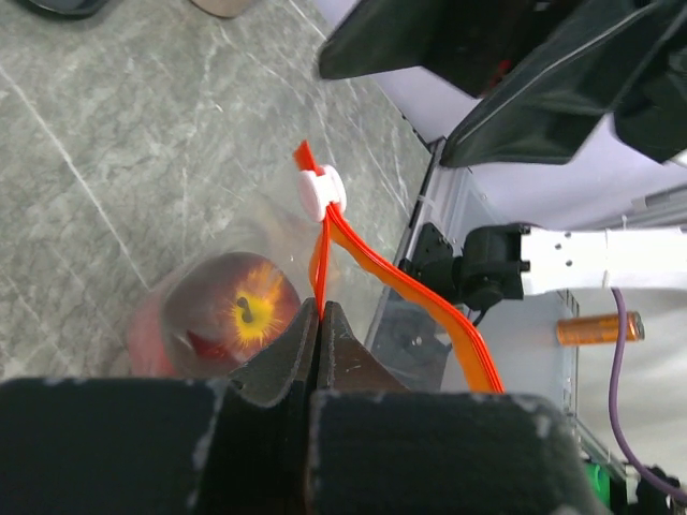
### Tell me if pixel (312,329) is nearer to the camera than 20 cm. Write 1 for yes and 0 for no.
1

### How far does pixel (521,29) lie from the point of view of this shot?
~18.4 cm

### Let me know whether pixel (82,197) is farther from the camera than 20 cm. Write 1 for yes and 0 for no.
1

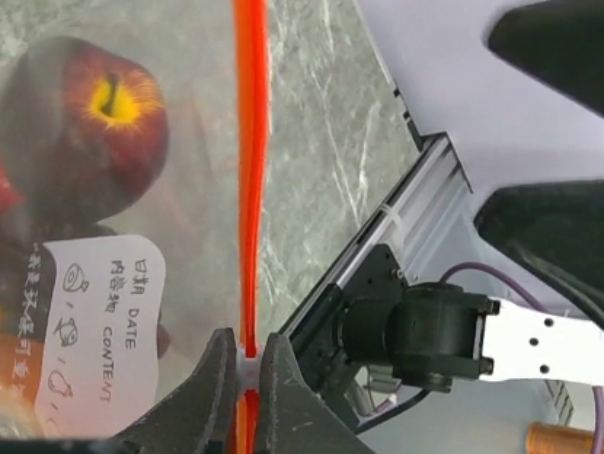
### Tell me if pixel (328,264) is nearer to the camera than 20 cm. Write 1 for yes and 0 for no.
0

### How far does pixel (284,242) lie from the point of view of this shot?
~51.6 cm

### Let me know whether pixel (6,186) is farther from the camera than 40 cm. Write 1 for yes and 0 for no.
0

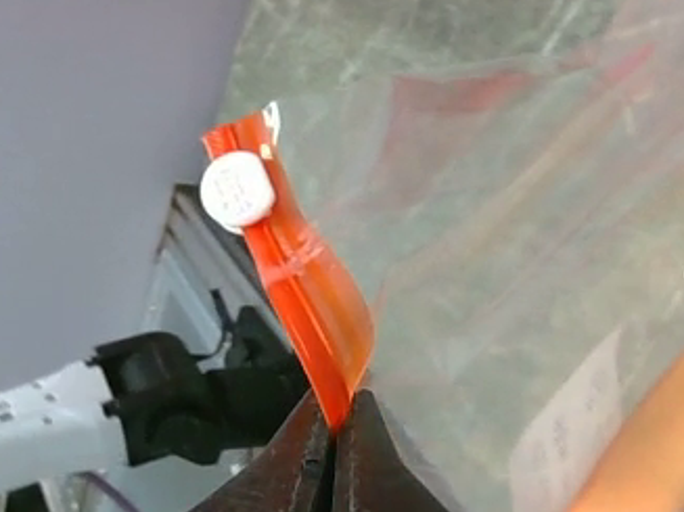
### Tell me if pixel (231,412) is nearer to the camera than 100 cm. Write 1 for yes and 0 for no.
1

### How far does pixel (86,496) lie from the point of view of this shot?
~106.4 cm

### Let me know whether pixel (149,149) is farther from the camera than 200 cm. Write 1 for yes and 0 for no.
0

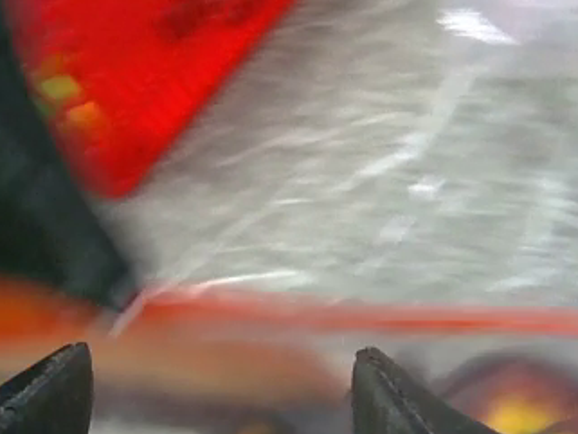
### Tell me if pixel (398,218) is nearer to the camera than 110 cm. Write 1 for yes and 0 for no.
1

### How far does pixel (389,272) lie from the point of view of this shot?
~50.6 cm

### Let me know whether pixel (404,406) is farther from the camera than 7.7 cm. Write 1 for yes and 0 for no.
1

